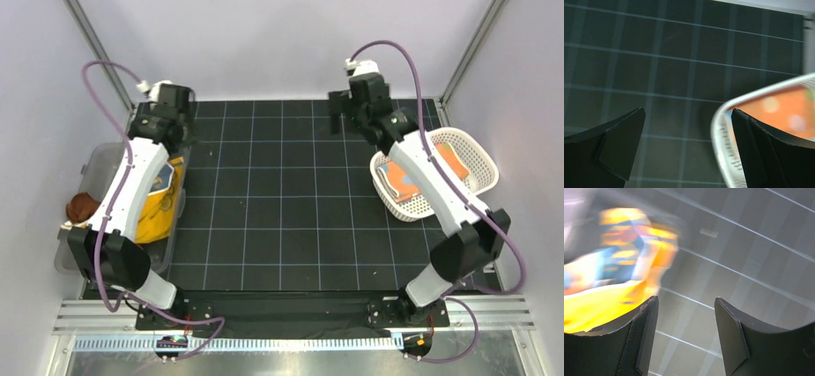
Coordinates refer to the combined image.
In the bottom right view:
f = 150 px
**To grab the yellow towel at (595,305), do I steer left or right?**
That's left.

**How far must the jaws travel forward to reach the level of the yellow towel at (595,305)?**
Approx. 80 mm.

